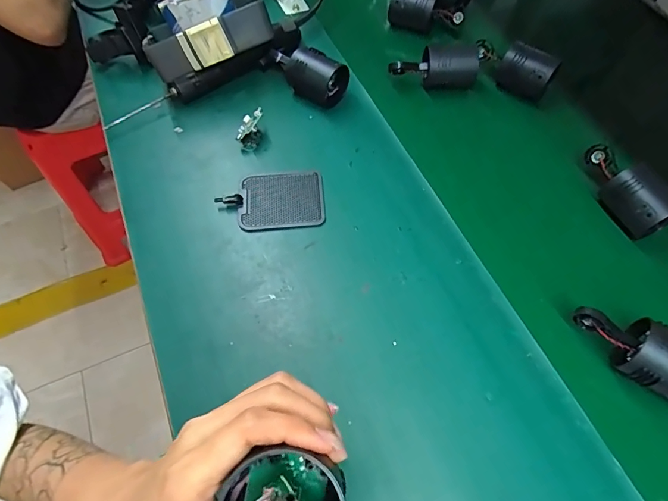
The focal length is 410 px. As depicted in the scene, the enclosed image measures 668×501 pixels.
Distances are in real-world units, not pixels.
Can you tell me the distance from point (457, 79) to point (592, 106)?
0.438 meters

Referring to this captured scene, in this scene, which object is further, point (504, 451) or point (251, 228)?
point (251, 228)

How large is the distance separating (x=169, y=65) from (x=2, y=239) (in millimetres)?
1250

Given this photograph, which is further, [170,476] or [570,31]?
[570,31]

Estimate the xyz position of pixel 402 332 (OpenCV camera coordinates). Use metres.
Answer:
(0.068, 0.082, 0.408)

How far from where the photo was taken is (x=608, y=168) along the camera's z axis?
485 millimetres

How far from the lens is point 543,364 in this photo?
0.394m

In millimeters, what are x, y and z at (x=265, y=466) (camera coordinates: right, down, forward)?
(-32, 99, 189)

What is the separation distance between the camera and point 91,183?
1541 millimetres

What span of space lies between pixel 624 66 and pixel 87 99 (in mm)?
1065

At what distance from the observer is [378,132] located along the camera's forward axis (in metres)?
0.527

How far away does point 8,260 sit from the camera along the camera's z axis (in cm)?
133.8

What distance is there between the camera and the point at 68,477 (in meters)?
0.270

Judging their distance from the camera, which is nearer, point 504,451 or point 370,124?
point 504,451

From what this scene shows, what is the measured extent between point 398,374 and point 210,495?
24.8cm

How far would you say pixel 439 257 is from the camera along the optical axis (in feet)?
1.466

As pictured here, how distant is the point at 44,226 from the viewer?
139.2 cm

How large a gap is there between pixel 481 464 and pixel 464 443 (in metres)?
0.021

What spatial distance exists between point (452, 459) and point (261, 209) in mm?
322

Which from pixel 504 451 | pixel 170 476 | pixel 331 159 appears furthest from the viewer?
pixel 331 159

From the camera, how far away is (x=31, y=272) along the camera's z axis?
1341 mm

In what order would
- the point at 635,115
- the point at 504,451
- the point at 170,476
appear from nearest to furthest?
the point at 170,476, the point at 504,451, the point at 635,115

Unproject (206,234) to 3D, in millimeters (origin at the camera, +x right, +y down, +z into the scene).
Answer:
(-146, -19, 469)
